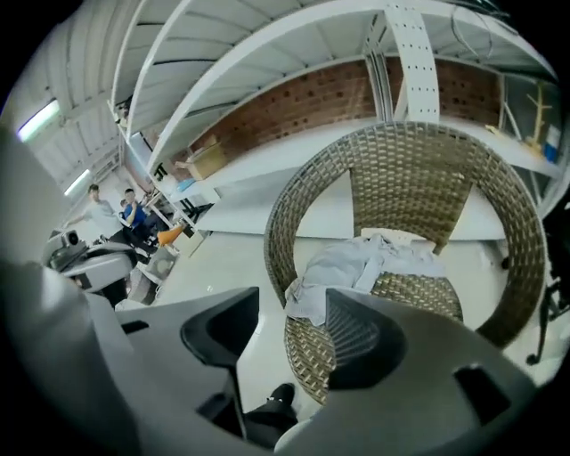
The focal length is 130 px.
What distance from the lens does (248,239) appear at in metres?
1.21

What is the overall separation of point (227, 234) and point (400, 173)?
4.881 feet

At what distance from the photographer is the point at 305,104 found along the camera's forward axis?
0.76 meters

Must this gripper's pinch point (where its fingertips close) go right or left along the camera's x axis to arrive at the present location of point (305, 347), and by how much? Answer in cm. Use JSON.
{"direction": "right", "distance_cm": 4.0}

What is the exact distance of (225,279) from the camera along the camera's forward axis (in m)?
0.98

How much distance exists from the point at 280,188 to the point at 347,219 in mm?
755

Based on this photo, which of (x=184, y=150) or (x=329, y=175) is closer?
(x=329, y=175)

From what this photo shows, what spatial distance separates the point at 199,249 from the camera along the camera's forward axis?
1403 mm

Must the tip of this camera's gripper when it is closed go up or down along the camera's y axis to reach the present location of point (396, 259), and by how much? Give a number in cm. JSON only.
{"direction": "down", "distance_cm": 3.8}

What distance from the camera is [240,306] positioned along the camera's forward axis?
0.07 meters

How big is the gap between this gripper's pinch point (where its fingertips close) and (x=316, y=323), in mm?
229

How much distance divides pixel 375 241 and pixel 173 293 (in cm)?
178.8

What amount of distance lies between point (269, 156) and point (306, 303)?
2.167 ft

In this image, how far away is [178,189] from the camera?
3.397ft

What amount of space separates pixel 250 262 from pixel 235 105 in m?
1.28

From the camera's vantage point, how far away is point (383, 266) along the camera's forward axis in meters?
0.29

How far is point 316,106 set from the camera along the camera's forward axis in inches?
29.53

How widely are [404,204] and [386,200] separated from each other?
0.05 m

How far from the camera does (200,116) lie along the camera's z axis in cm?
65.3

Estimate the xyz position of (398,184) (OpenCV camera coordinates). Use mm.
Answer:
(248, -91, 246)

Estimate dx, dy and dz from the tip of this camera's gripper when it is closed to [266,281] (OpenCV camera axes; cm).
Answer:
(-14.1, 32.6, 73.5)

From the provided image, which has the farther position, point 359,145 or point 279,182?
point 279,182

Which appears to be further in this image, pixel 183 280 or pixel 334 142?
pixel 183 280

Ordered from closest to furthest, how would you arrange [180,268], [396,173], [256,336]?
[396,173]
[256,336]
[180,268]

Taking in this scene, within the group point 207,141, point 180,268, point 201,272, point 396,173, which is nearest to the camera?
point 396,173

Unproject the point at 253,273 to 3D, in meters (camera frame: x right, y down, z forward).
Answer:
(-0.260, 0.357, 0.924)

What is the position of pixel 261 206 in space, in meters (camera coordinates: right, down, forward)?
(-0.248, -0.169, 1.180)
